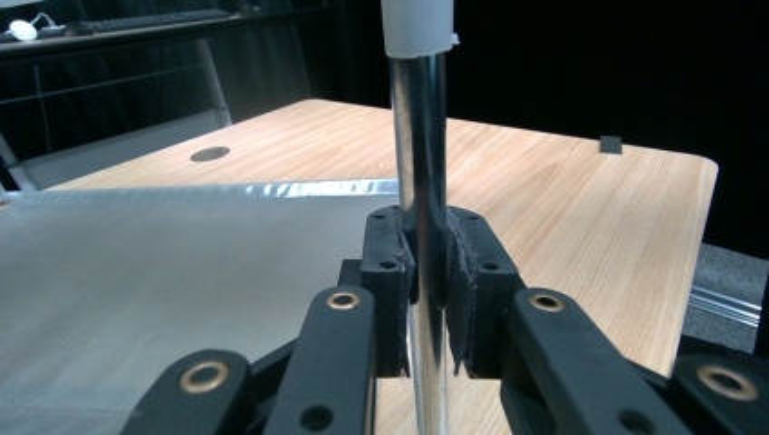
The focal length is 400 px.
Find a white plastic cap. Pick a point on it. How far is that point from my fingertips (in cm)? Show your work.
Where the fingertips would meet: pixel (418, 243), depth ≈ 11.4 cm
White plastic cap: pixel (416, 26), depth ≈ 7.1 cm
Ahead = object depth - fingertip depth = 7.1 - 11.4 = -4.3 cm
Right of the fingertips ≈ -0.4 cm
Down from the fingertips ≈ -4.2 cm
Straight-line distance = √(ahead² + right² + down²) = √((-4.3)² + (-0.4)² + (-4.2)²) = 6.0 cm
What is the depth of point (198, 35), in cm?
118.2
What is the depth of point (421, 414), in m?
0.113
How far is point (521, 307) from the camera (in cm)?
7.0
